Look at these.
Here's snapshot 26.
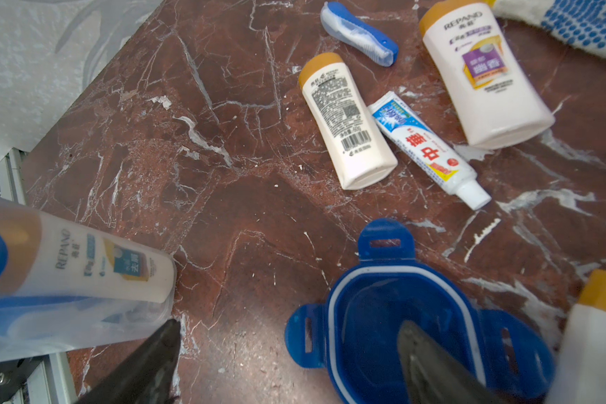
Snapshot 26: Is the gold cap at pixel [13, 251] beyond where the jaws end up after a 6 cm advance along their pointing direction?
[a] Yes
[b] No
b
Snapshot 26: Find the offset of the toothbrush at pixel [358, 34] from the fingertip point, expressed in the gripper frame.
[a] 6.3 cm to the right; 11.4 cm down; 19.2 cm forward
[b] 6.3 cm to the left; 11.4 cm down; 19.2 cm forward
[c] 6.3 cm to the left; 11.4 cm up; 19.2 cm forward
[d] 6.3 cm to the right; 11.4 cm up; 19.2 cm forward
d
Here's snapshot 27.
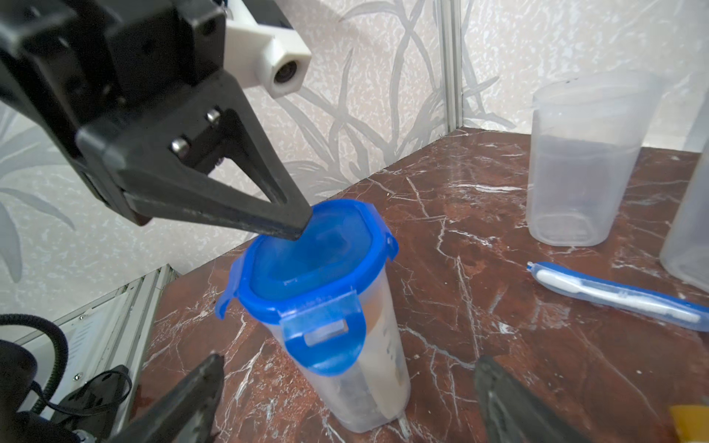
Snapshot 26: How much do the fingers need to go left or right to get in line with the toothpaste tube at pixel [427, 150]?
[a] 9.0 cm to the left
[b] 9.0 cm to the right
b
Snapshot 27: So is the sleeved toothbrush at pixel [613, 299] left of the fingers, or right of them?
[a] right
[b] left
a
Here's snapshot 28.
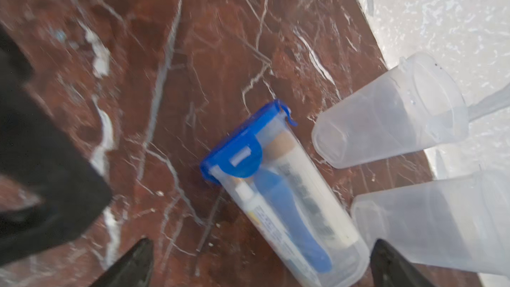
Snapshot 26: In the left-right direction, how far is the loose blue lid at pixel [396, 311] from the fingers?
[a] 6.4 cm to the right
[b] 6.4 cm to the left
a
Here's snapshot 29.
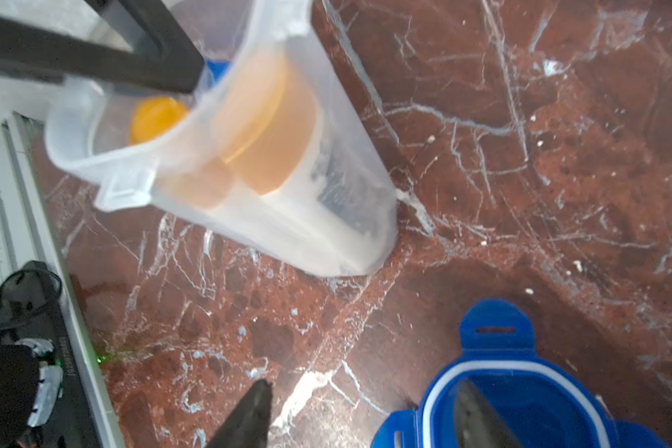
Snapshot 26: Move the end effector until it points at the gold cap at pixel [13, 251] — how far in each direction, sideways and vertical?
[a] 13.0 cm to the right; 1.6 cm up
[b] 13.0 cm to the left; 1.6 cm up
b
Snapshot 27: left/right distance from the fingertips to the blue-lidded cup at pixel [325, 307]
0.9 cm to the left
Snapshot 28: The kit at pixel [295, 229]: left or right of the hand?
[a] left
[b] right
b
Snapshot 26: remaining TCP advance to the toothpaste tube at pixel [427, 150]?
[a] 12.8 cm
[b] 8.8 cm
b
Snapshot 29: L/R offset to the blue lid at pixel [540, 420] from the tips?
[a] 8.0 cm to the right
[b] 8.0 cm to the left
a
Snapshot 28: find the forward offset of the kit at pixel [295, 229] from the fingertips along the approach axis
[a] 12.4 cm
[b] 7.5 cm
b
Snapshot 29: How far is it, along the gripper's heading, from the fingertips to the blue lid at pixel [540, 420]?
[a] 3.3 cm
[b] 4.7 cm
a
